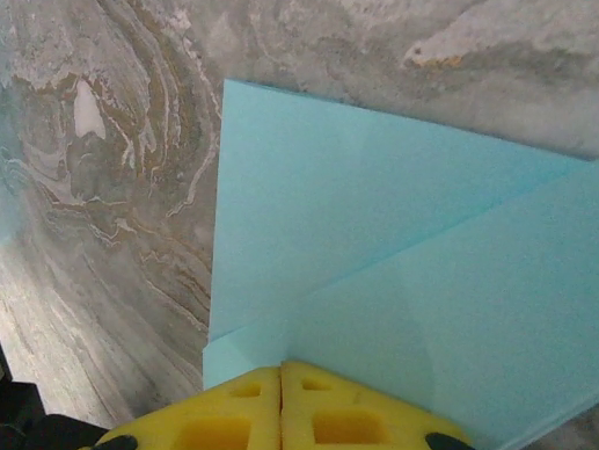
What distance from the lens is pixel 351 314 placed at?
0.079 metres

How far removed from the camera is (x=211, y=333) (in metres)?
0.113

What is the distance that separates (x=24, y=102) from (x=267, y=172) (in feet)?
0.450

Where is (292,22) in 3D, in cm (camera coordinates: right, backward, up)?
(-0.1, -7.7, 3.5)

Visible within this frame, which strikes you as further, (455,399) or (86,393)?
(86,393)

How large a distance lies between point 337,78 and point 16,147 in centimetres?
17.3

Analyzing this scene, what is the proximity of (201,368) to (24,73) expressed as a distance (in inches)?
5.18

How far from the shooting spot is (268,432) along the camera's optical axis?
66 mm

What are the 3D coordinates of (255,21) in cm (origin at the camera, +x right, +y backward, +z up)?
(-0.8, -8.3, 3.8)

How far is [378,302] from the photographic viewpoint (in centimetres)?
7.5

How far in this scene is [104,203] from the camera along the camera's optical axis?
0.459 ft

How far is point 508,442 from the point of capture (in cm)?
6.5

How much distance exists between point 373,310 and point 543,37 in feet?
0.149

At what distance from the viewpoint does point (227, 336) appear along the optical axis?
10.8cm

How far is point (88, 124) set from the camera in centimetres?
13.7

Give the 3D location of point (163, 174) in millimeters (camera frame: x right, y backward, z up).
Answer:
(-35, -114, 13)

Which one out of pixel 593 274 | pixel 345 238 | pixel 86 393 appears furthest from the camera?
pixel 86 393

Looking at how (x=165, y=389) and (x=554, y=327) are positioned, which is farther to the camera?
(x=165, y=389)

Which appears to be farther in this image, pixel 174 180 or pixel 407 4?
pixel 174 180

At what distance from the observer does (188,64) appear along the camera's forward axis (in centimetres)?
9.8

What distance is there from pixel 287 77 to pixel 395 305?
43 millimetres

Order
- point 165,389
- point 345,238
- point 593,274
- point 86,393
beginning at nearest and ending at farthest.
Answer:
point 593,274
point 345,238
point 165,389
point 86,393
